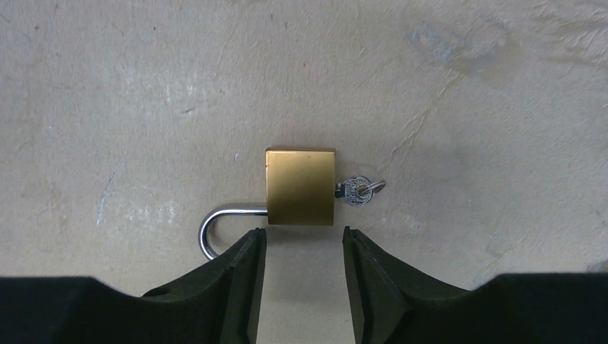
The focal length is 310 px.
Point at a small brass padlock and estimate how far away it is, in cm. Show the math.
Location: (302, 189)
Edge pixels: (273, 148), (295, 224)
Size in pixels = sqrt((295 - 273)**2 + (224 - 148)**2) = 79 px
Actual size ~ 3.7 cm
Depth = focal length * actual size / size in pixels = 310 * 3.7 / 79 = 14.5 cm
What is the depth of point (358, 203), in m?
0.156
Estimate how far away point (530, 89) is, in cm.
14.8
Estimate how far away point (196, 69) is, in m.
0.136
